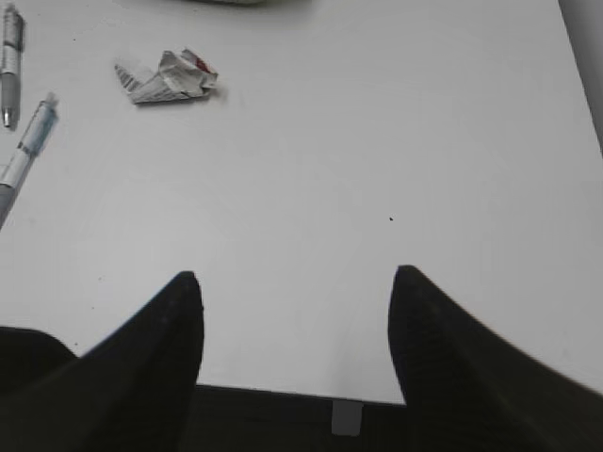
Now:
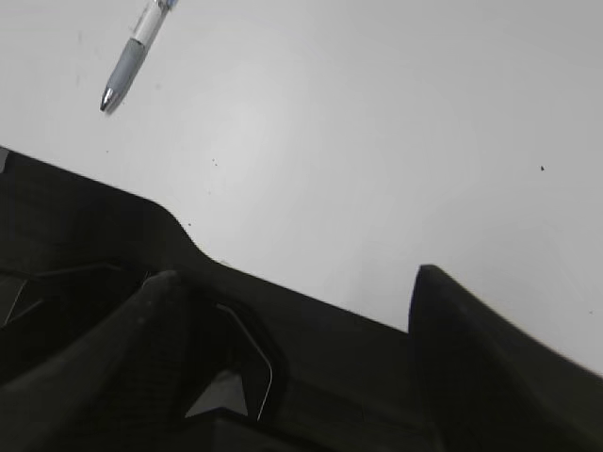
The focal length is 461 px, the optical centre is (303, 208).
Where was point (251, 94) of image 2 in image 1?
[125, 209]
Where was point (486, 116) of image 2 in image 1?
[336, 185]
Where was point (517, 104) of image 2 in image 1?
[358, 171]
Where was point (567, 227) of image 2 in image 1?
[427, 259]
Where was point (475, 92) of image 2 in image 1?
[322, 169]
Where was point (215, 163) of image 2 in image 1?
[97, 278]
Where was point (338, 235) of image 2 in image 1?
[231, 316]
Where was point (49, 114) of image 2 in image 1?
out of view
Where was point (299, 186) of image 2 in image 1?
hidden
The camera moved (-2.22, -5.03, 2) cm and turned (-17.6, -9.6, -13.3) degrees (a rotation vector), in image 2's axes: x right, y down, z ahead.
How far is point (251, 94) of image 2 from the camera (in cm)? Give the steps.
Same point in image 1: (125, 209)
Lens distortion: small
Without the rotation = (125, 209) rotated by (17.6, 9.6, 13.3) degrees = (222, 34)
Shift in y = 34 - 94 = -60 px
Pixels from centre = 34 - 208 = -174 px
Depth = (focal length · move down - pixels from centre · move ahead) / shift = (461 · (-5.03) - (-174) · 2) / (-60) = (-2318.83 - (-348)) / (-60) = -1970.83 / (-60) = 32.8 cm
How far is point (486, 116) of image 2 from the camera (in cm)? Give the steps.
Same point in image 1: (336, 185)
Lens distortion: small
Without the rotation = (336, 185) rotated by (17.6, 9.6, 13.3) degrees = (442, 53)
Shift in y = 53 - 116 = -63 px
Pixels from centre = 53 - 208 = -155 px
Depth = (focal length · move down - pixels from centre · move ahead) / shift = (461 · (-5.03) - (-155) · 2) / (-63) = (-2318.83 - (-310)) / (-63) = -2008.83 / (-63) = 31.9 cm
